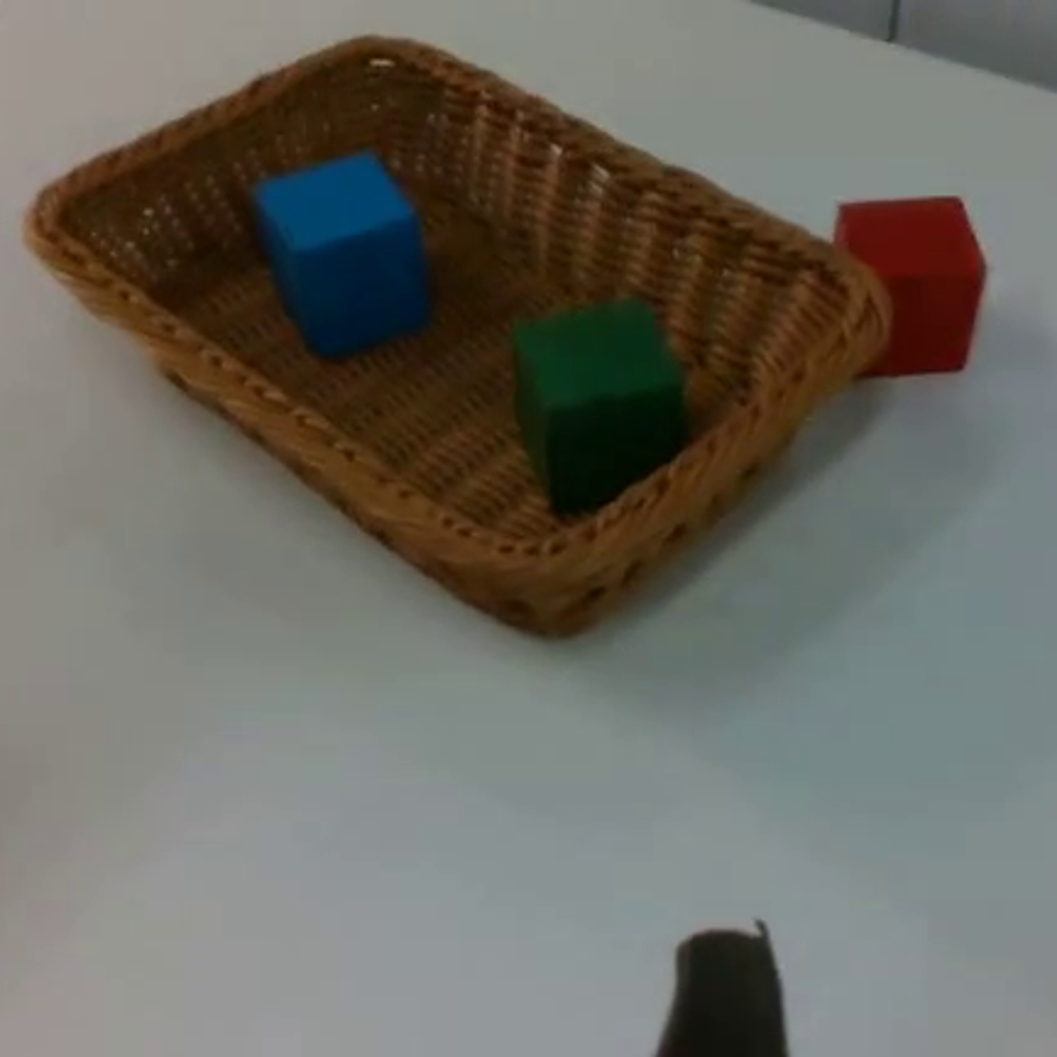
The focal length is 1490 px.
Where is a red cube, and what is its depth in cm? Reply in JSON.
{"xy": [916, 243], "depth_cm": 56.5}
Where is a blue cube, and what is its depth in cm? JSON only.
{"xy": [338, 226], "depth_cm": 55.7}
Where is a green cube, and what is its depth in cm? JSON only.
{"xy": [600, 380], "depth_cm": 49.5}
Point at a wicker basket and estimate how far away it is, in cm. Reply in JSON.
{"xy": [546, 218], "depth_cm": 61.2}
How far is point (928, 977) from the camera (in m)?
0.423
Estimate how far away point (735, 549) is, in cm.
53.3
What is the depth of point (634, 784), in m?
0.468
